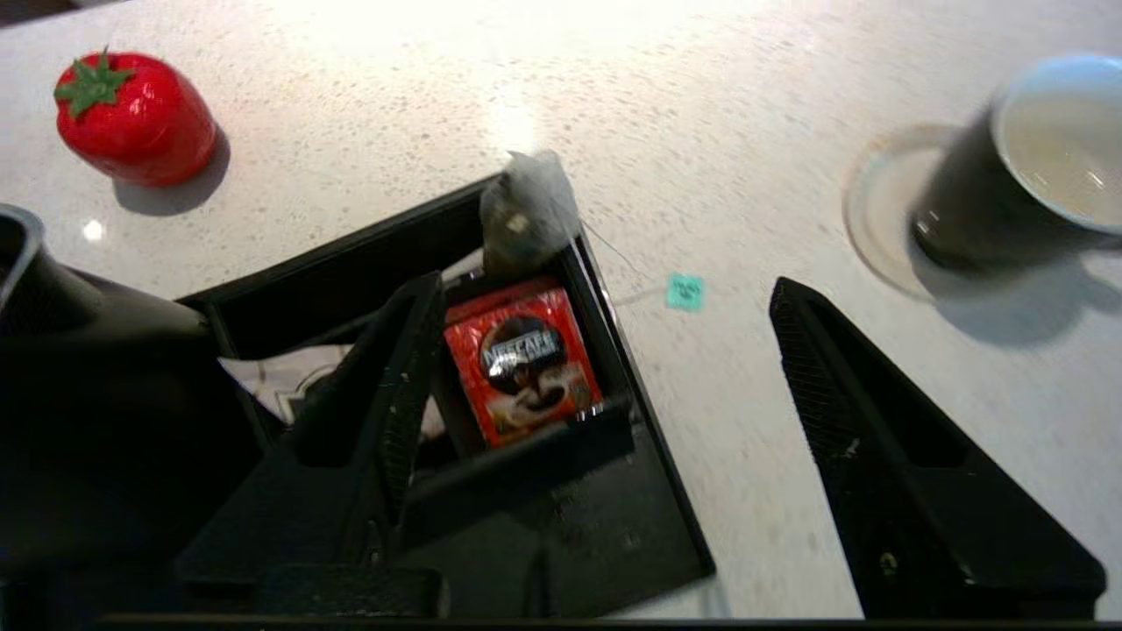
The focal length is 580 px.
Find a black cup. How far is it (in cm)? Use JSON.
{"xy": [1026, 166], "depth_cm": 27.0}
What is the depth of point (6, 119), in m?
0.400
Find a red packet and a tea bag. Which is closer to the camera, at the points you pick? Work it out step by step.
Red packet: pixel (521, 359), depth ≈ 29.2 cm
Tea bag: pixel (526, 210), depth ≈ 24.2 cm
Depths: 24.2 < 29.2
Answer: tea bag
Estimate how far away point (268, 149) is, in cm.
38.7
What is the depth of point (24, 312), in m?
0.182
